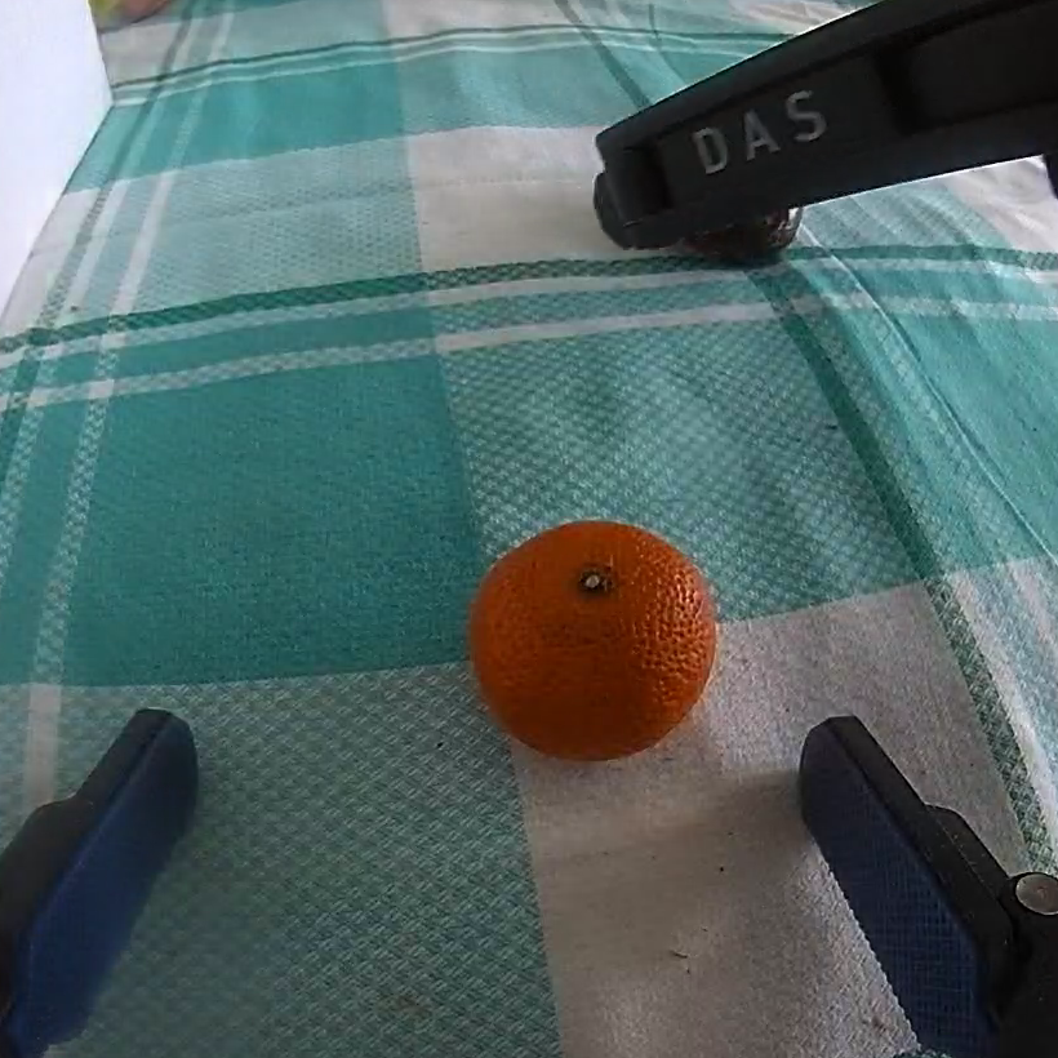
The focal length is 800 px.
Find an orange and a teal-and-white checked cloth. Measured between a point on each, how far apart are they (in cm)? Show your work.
Orange: at (588, 621), depth ≈ 10.0 cm
Teal-and-white checked cloth: at (459, 1028), depth ≈ 9.0 cm
Difference across the image ≈ 5.8 cm
Depth difference = 10.0 - 9.0 = 1.0 cm
Straight-line distance = √(difference across the image² + depth difference²) = √(5.8² + 1.0²) = 5.9 cm
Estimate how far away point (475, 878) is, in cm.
10.3
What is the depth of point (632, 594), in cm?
10.2
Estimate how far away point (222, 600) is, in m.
0.131
